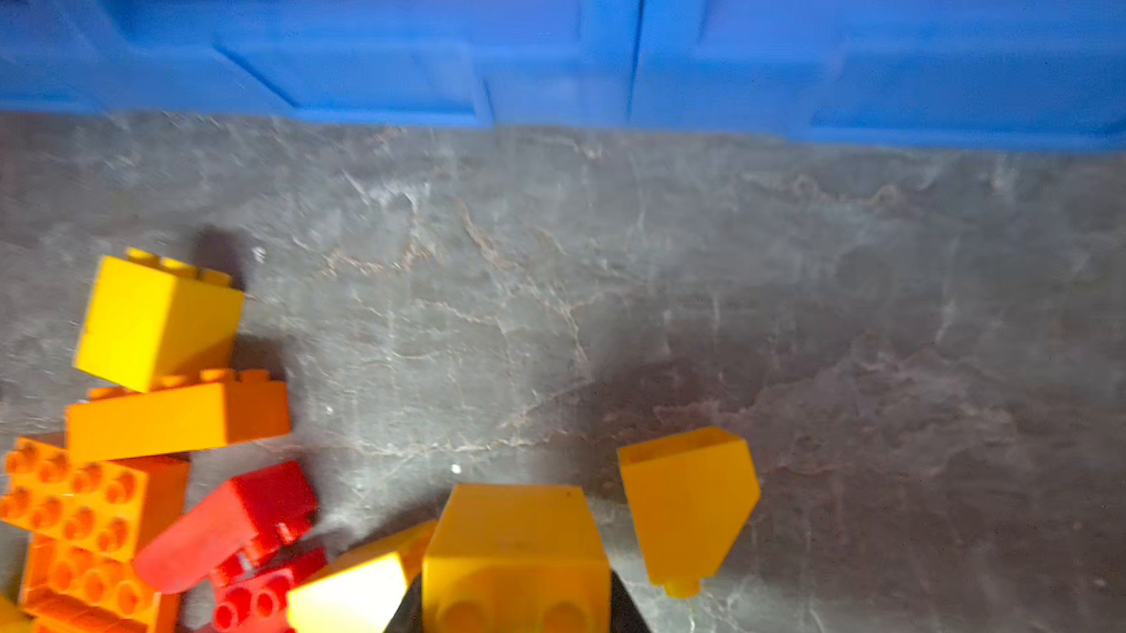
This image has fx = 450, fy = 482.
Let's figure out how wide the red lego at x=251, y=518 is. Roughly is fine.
About 25 millimeters

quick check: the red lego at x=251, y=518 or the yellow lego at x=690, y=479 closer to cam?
The yellow lego

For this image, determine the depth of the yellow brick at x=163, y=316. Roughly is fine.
About 151 millimeters

